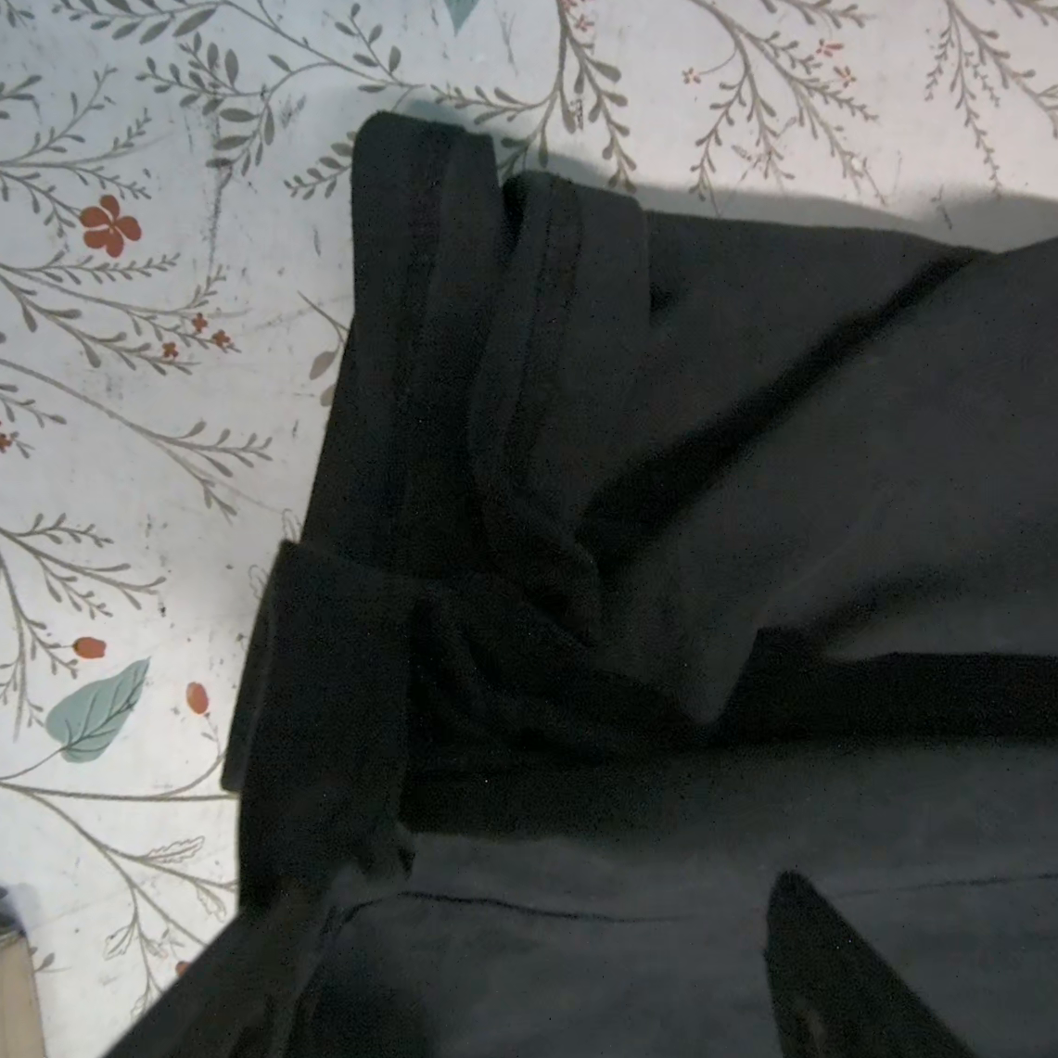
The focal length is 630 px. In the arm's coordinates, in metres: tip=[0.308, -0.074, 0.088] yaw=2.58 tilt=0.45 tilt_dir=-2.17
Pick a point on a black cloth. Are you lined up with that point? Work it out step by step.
Black cloth: pixel (894, 484)
Where the gripper would land: (519, 751)
Gap right in the picture ≈ 0.086 m
Gap up in the picture ≈ 0.066 m
Picture right, in the arm's axes = (cos(yaw), sin(yaw)) = (cos(2.58), sin(2.58)) = (-0.846, 0.533)
Picture up, in the arm's axes = (-sin(yaw), cos(yaw)) = (-0.533, -0.846)
Move = gap right * picture right + gap up * picture up = 0.086 * (-0.846, 0.533) + 0.066 * (-0.533, -0.846) = (-0.108, -0.010) m
New position = tip + move = (0.308, -0.074) + (-0.108, -0.010) = (0.200, -0.084) m
Distance to move = sqrt((-0.108)^2 + (-0.010)^2) = 0.108 m
Lined up (within 0.02 m)? 0.108 >= 0.02, so no
